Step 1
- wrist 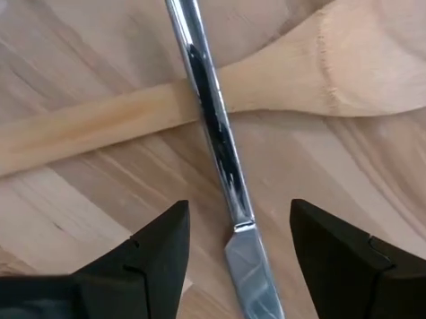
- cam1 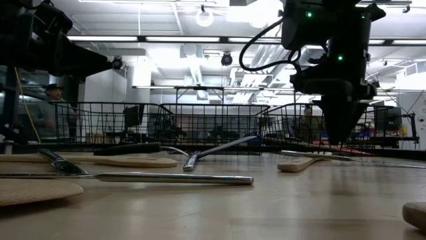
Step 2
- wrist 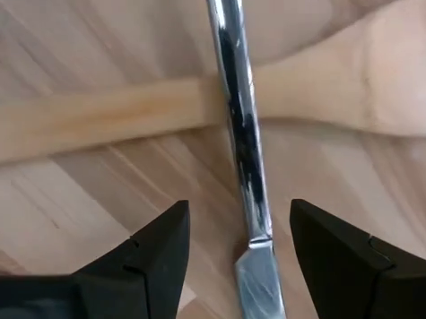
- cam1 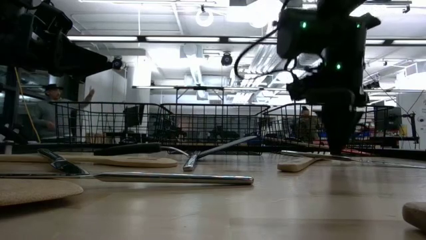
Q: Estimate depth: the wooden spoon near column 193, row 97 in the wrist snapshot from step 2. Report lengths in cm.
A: 11.2 cm
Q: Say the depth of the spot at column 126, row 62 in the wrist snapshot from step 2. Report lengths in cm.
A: 11.3 cm
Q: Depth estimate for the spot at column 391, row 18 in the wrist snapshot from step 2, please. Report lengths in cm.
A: 11.1 cm
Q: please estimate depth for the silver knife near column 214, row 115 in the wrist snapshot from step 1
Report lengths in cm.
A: 12.5 cm
